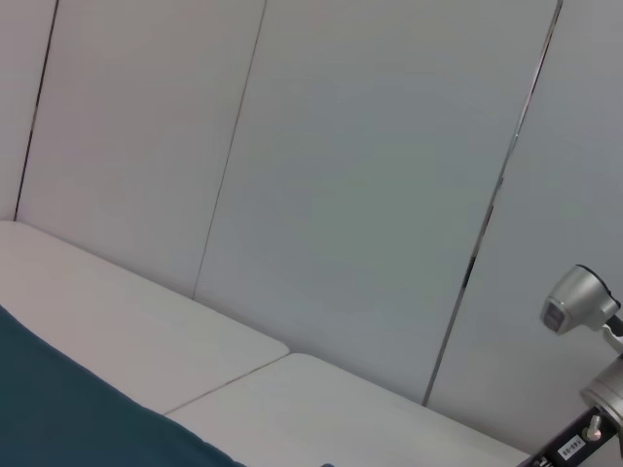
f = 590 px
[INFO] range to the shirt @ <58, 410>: 53 cm
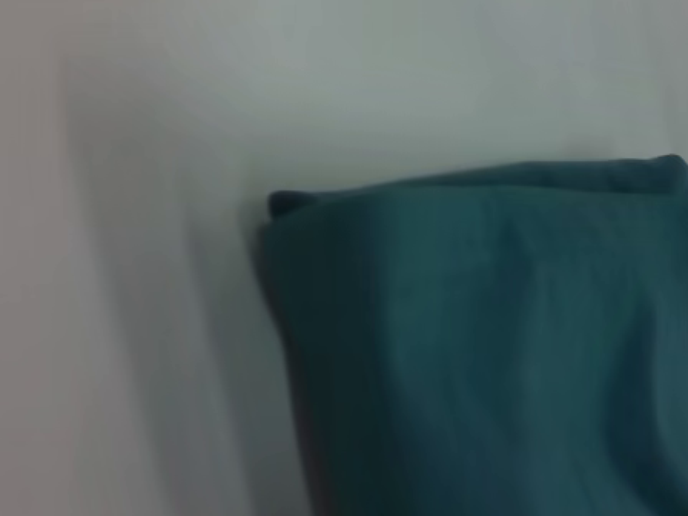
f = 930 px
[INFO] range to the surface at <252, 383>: 22 cm
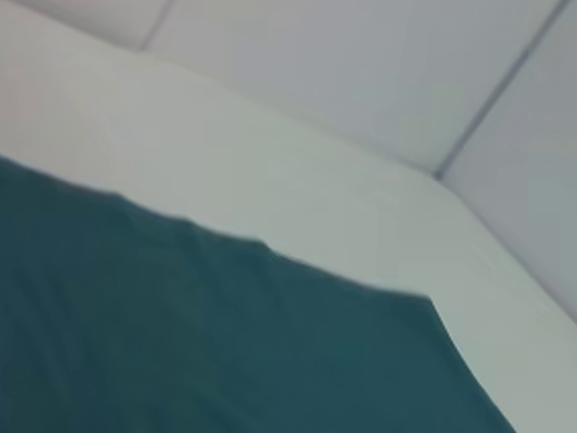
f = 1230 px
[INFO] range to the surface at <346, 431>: 66 cm
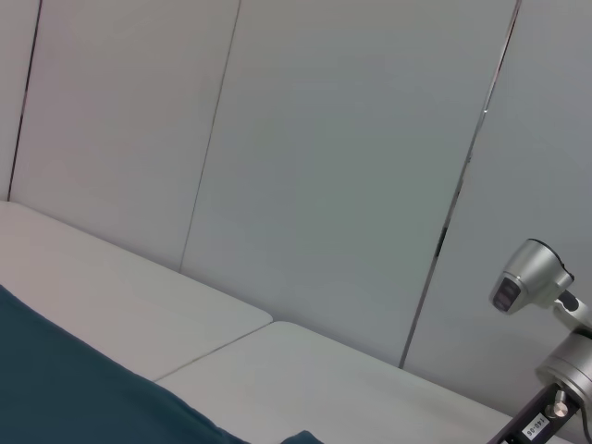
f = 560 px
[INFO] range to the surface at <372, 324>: 81 cm
